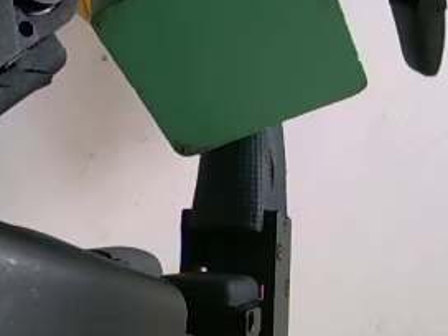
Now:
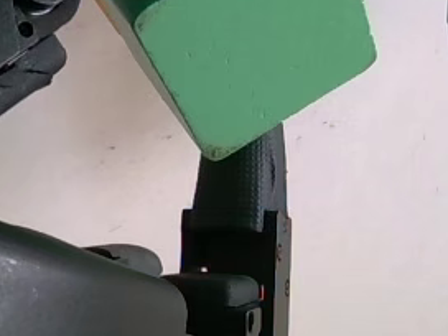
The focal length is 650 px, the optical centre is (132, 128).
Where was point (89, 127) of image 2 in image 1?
[67, 138]
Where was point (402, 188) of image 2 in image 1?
[370, 166]
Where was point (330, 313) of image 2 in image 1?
[320, 299]
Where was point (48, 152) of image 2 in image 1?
[30, 167]
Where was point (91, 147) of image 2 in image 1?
[71, 157]
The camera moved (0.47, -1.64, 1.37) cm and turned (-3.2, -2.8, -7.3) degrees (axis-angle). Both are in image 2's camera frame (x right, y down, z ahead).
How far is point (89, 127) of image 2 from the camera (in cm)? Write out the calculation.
Match in image 1: (67, 138)
Lens distortion: small
With the camera's turn undone = (67, 138) rotated by (3.2, 2.8, 7.3) degrees = (100, 95)
Disparity in y = 95 - 127 = -32 px
Pixels from centre = 95 - 128 = -33 px
Depth = (focal length * move down - pixels from centre * move ahead) / disparity = (650 * (-1.64) - (-33) * 1.37) / (-32) = (-1066 - (-45.21)) / (-32) = -1020.79 / (-32) = 31.9 cm
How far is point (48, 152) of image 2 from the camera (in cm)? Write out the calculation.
Match in image 1: (30, 167)
Lens distortion: small
With the camera's turn undone = (30, 167) rotated by (3.2, 2.8, 7.3) degrees = (61, 119)
Disparity in y = 119 - 152 = -33 px
Pixels from centre = 119 - 128 = -9 px
Depth = (focal length * move down - pixels from centre * move ahead) / disparity = (650 * (-1.64) - (-9) * 1.37) / (-33) = (-1066 - (-12.33)) / (-33) = -1053.67 / (-33) = 31.9 cm
